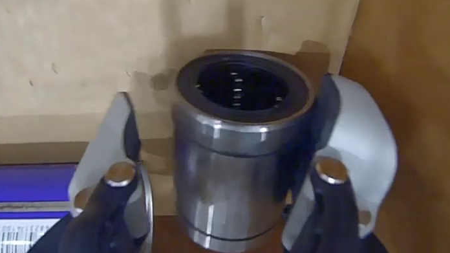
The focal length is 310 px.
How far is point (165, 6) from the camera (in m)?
0.122
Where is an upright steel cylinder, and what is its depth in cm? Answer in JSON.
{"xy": [231, 167], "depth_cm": 10.0}
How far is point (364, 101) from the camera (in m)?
0.098
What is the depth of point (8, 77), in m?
0.139
